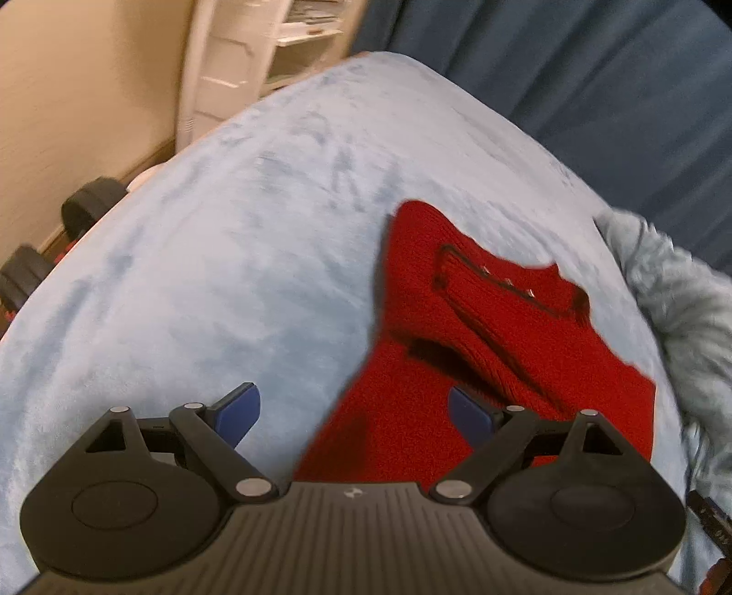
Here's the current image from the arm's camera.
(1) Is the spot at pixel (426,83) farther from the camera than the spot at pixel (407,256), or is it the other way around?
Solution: The spot at pixel (426,83).
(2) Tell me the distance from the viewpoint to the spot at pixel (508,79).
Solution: 878 mm.
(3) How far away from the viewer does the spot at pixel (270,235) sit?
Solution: 285 mm.
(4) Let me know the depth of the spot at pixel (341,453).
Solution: 201 mm.
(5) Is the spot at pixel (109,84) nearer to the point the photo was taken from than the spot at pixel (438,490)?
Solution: No.
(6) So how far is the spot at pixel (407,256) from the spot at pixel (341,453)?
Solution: 171 mm.
